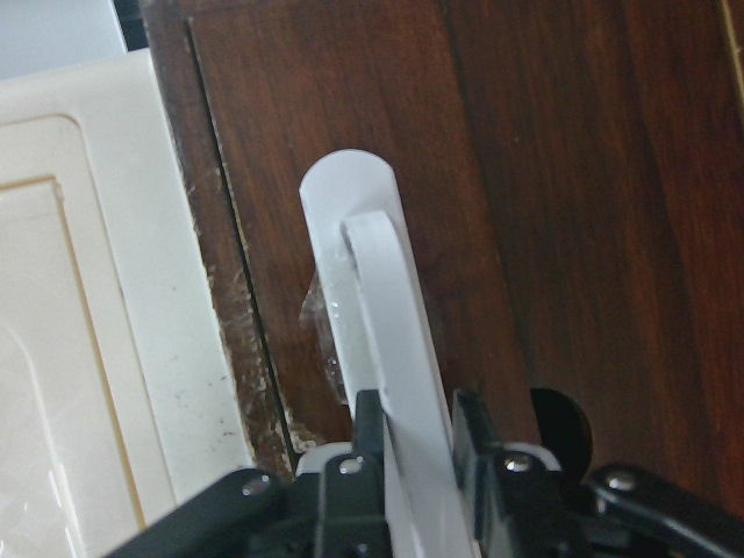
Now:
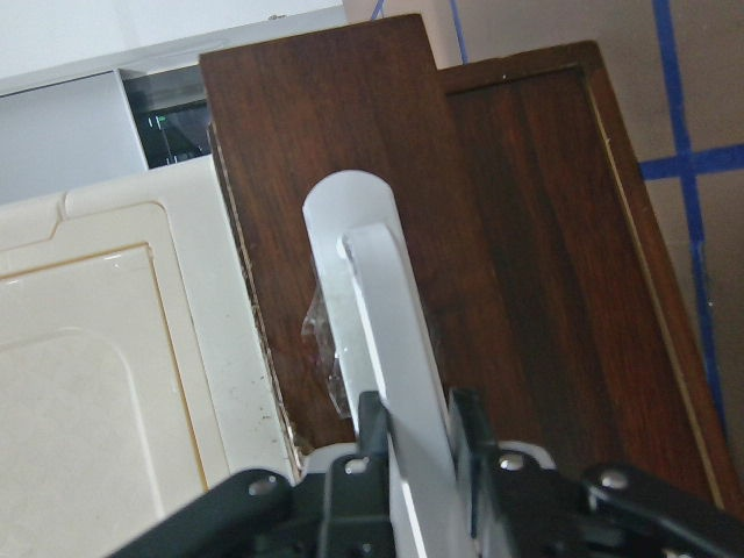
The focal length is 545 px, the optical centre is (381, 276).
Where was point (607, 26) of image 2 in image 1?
out of view
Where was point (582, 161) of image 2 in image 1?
[699, 79]
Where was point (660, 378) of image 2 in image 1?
out of view
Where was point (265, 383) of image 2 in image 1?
[228, 385]
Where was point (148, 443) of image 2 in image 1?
[60, 464]
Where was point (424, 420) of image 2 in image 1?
moved
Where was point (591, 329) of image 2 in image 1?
[690, 325]
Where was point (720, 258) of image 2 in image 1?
out of view
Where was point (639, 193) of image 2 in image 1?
out of view
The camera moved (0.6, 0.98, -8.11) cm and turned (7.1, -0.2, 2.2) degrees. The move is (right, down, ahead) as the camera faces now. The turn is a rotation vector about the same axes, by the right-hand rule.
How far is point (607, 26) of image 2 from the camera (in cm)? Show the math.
Same point in image 1: out of view, so can't triangulate
Depth ≈ 27.0 cm
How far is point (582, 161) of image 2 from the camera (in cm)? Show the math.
Same point in image 1: (699, 79)
Lens distortion: small
Corrected for the turn = (699, 79) rotated by (-7.1, 0.2, -2.2) degrees = (683, 141)
Parallax in x = 683 − 582 = 101 px
Pixels from centre = 683 − 381 = 302 px
Depth = (focal length × move right − pixels from centre × move ahead) / parallax = (545 × 0.6 − 302 × (-8.11)) / 101 = (327 − (-2449.22)) / 101 = 2776.22 / 101 = 27.5 cm
